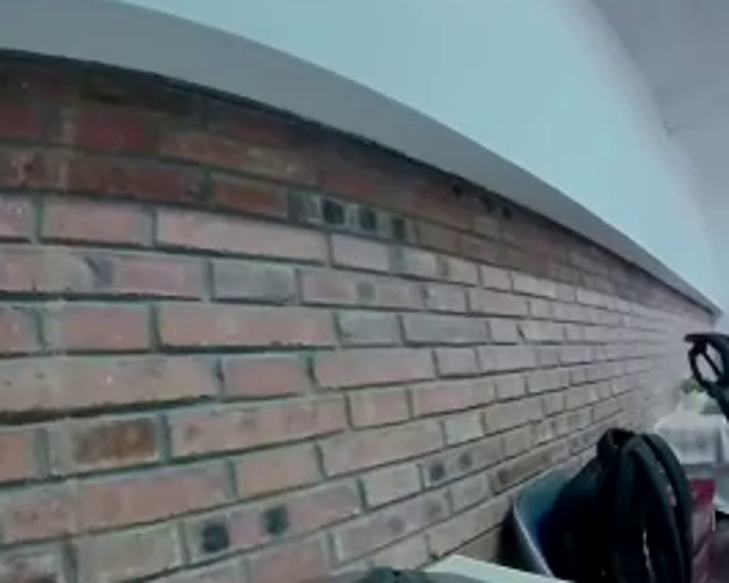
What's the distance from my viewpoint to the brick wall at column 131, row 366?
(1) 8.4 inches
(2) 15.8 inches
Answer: (2) 15.8 inches
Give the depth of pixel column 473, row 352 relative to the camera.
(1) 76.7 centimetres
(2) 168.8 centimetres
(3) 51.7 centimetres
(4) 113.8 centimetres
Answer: (1) 76.7 centimetres
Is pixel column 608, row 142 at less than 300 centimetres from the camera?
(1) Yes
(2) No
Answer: (1) Yes
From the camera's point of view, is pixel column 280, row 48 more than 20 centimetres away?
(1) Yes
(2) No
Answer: (1) Yes
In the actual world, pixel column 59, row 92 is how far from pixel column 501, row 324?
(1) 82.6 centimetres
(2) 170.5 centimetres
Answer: (1) 82.6 centimetres
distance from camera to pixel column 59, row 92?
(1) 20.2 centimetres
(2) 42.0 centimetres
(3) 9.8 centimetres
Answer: (2) 42.0 centimetres
